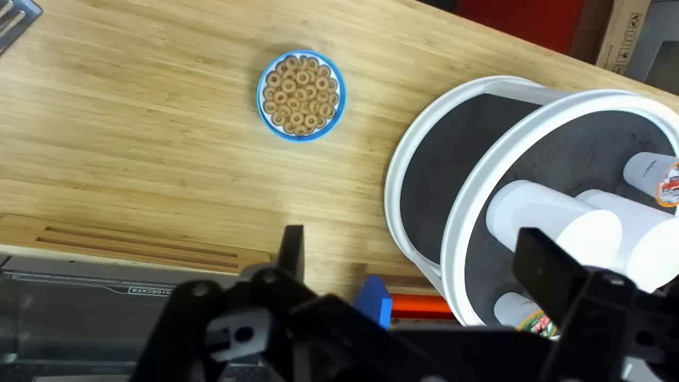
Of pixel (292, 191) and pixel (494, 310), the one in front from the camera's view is pixel (494, 310).
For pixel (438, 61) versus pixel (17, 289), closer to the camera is pixel (17, 289).
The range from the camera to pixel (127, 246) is 44.5 cm.
